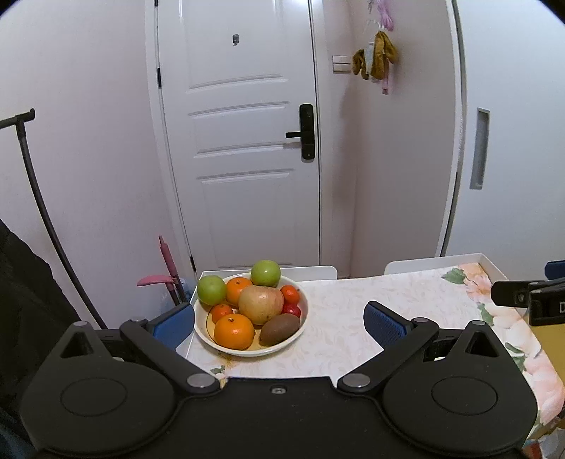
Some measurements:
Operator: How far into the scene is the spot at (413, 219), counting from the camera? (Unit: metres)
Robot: Roughly 0.719 metres.
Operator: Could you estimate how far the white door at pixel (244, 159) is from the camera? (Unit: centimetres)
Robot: The white door at pixel (244, 159) sits about 126.9 centimetres away.
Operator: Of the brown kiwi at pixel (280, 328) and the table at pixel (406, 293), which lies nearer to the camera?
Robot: The brown kiwi is nearer.
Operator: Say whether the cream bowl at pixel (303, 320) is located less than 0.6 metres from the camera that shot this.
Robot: Yes
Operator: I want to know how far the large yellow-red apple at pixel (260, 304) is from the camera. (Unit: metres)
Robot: That's 0.402 metres.
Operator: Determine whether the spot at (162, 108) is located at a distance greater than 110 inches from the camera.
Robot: No
